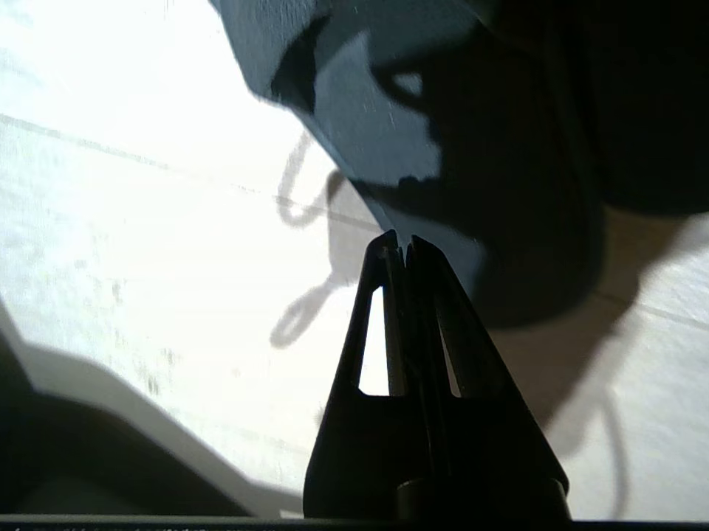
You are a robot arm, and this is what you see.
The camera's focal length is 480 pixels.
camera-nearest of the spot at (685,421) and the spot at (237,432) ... The spot at (685,421)
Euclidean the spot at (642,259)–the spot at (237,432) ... 10 inches
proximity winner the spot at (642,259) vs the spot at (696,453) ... The spot at (642,259)
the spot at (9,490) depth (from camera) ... 13 inches
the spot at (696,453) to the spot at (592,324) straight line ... 4 inches
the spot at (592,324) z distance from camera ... 8 inches
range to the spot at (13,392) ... 14 inches
